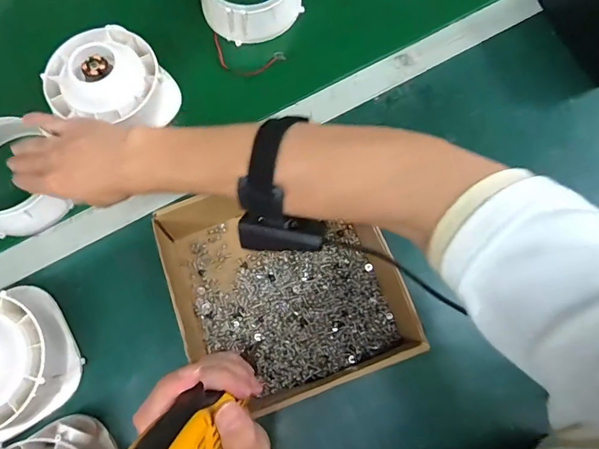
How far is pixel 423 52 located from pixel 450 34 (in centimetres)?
4.6

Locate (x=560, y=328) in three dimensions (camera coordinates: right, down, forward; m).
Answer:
(0.128, 0.052, 0.220)

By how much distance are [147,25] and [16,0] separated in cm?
19.7

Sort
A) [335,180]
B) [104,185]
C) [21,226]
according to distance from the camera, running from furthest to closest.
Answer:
[21,226] > [104,185] > [335,180]

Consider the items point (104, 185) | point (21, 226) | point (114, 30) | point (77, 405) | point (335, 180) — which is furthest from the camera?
point (114, 30)

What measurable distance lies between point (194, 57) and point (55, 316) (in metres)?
0.548

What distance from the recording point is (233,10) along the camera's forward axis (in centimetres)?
51.4

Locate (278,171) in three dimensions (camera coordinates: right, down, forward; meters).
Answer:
(-0.014, -0.035, 0.284)

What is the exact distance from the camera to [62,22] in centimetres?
68.9

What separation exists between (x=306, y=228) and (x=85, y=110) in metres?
0.300

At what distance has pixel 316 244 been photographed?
34.0 centimetres

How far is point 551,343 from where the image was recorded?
0.738ft

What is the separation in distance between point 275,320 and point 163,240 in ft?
0.484

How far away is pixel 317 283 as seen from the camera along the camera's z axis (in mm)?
446

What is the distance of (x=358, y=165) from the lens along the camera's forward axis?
278 mm

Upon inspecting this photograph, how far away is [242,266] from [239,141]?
0.178 meters

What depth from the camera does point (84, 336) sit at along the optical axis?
43.0cm

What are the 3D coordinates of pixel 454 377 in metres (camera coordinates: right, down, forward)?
(0.152, 0.152, 0.428)

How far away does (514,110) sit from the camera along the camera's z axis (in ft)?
1.659

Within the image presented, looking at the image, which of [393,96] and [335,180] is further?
[393,96]

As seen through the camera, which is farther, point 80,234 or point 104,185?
point 80,234

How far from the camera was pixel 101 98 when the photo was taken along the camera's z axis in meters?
0.461

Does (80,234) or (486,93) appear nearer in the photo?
(80,234)
